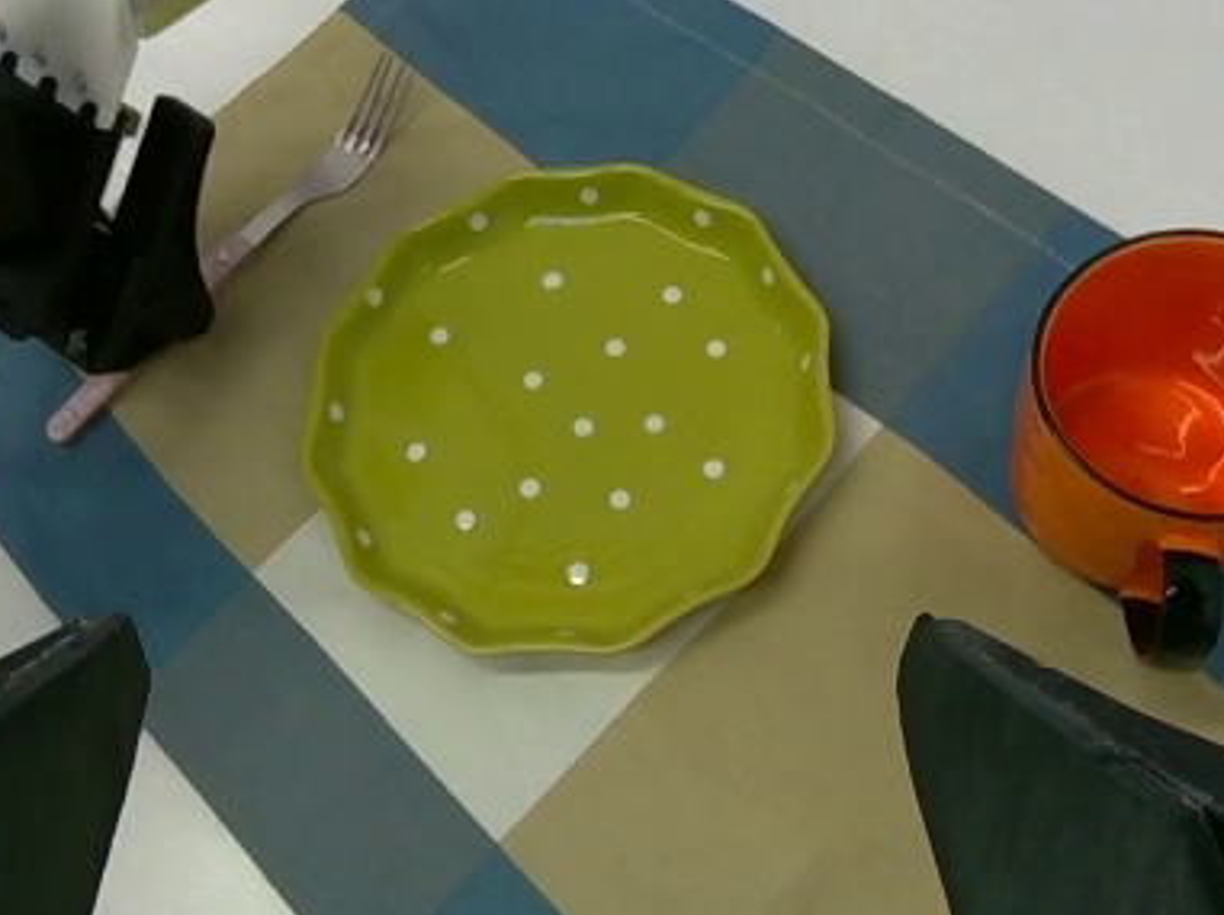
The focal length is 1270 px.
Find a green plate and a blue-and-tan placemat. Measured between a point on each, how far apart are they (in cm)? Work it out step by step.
Green plate: pixel (570, 438), depth ~ 46.4 cm
Blue-and-tan placemat: pixel (628, 887), depth ~ 40.4 cm
Offset in the image plane ~ 14.6 cm
Depth offset = 46.4 - 40.4 = 6.0 cm
Total distance = sqrt(offset in the image plane**2 + depth offset**2) = sqrt(14.6**2 + 6.0**2) = 15.8 cm
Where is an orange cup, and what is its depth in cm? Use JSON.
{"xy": [1199, 399], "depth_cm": 41.1}
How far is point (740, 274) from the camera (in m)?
0.472
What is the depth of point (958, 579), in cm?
41.8
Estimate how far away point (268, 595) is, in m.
0.471
